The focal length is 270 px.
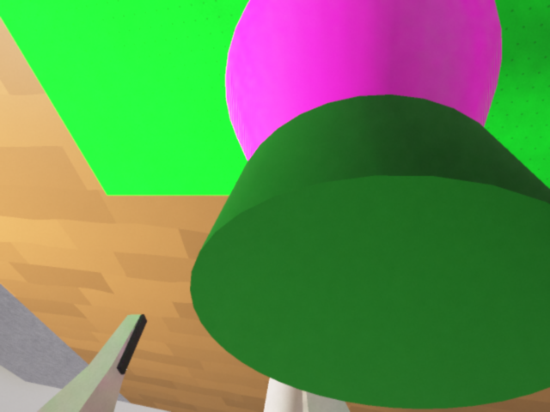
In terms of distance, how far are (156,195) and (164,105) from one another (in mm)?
99

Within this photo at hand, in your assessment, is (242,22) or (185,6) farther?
(185,6)

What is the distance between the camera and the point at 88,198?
306 millimetres

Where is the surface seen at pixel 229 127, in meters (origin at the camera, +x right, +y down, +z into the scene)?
(-0.037, -0.063, 0.221)

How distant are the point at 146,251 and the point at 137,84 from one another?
212 millimetres

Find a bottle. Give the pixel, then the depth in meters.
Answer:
(377, 209), 0.015 meters

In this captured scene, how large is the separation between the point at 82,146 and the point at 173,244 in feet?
0.450

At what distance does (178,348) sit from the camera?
51.7cm

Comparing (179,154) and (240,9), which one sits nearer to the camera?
(240,9)

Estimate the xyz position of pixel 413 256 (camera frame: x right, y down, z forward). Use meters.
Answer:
(0.008, 0.003, 0.016)

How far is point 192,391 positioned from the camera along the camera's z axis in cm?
66.3

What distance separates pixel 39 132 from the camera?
26.2 centimetres

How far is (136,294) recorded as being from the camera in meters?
0.421

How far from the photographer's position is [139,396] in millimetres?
773

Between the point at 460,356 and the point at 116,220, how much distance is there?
360 millimetres

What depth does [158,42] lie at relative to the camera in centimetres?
19.1

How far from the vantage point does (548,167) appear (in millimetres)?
196

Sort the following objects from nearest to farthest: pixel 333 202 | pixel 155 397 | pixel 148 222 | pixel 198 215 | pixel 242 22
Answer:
1. pixel 333 202
2. pixel 242 22
3. pixel 198 215
4. pixel 148 222
5. pixel 155 397
